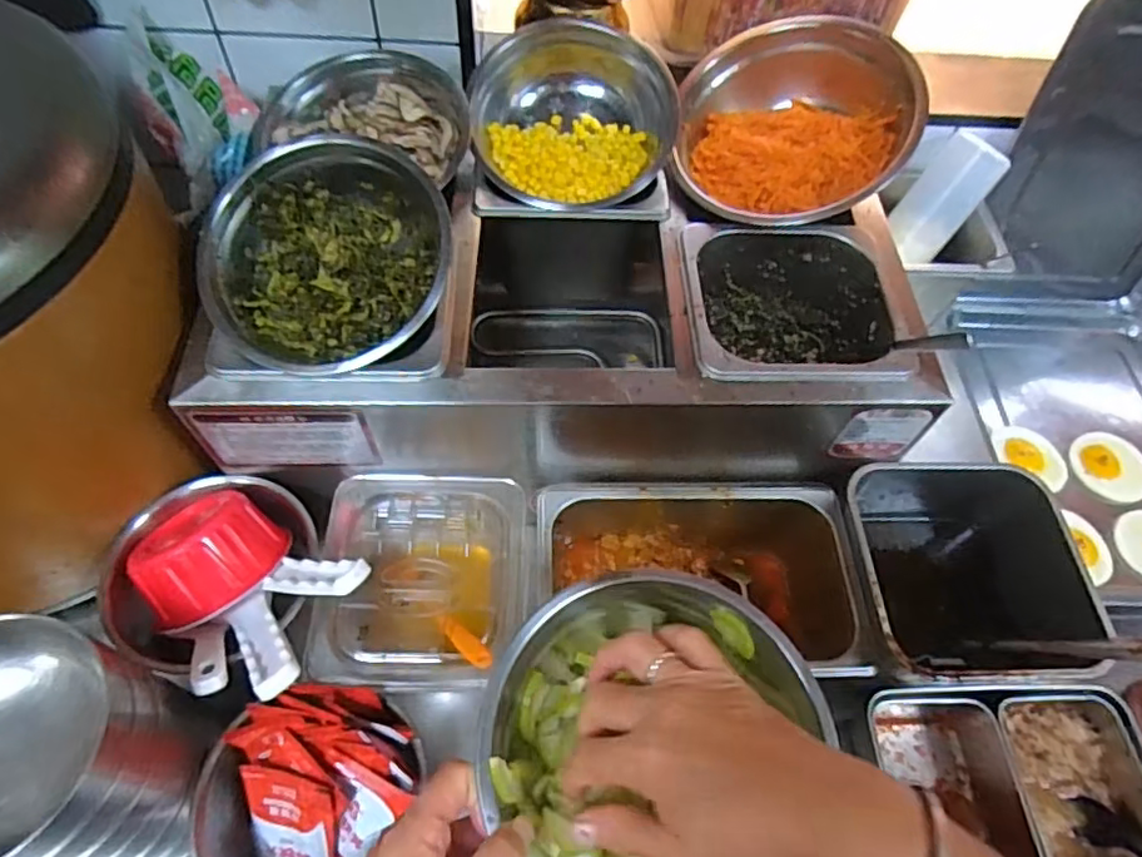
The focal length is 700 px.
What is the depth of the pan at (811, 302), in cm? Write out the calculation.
Opposite edges: (689, 302), (888, 302)
Actual size: about 16.9 cm
Size in pixels = 888 - 689 = 199 px
Distance from the camera = focal length * actual size / size in pixels = 700 * 16.9 / 199 = 59.4 cm
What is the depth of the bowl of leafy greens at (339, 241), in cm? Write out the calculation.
Opposite edges: (197, 255), (450, 255)
Actual size: about 19.3 cm
Size in pixels = 450 - 197 = 253 px
Distance from the camera = focal length * actual size / size in pixels = 700 * 19.3 / 253 = 53.4 cm
